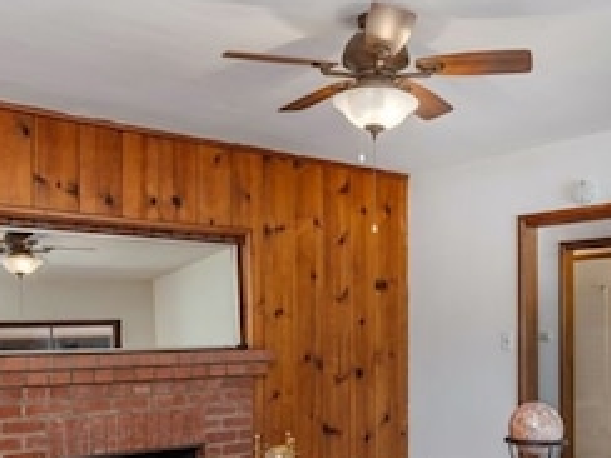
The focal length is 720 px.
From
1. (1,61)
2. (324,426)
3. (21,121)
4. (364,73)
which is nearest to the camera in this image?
(364,73)

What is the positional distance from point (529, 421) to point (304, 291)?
2383 millimetres

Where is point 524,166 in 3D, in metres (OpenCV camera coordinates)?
(1.34, -0.37, 4.44)

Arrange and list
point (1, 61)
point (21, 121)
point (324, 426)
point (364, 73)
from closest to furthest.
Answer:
1. point (364, 73)
2. point (1, 61)
3. point (21, 121)
4. point (324, 426)

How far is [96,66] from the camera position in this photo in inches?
123

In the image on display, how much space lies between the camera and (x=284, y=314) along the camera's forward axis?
4454mm

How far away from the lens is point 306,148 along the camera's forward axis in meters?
4.47

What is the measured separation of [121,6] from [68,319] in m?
1.69

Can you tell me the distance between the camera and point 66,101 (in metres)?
3.58

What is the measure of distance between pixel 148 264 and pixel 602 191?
2520 millimetres

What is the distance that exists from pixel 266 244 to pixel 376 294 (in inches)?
38.0

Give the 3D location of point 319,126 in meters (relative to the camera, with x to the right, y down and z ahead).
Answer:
(0.08, -0.53, 3.99)

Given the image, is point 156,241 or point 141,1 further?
point 156,241

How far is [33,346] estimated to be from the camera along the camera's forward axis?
3.52 m

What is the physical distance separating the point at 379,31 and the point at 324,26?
29 centimetres

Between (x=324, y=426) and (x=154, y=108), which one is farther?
(x=324, y=426)

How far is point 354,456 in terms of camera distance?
466 centimetres

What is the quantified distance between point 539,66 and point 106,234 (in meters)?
2.26

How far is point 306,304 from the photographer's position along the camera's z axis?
180 inches

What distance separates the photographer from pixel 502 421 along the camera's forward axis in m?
4.38

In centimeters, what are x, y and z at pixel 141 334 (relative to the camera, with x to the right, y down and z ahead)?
(-86, 57, 386)

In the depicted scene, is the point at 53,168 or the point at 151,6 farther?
the point at 53,168

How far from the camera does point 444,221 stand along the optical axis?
4.91 meters
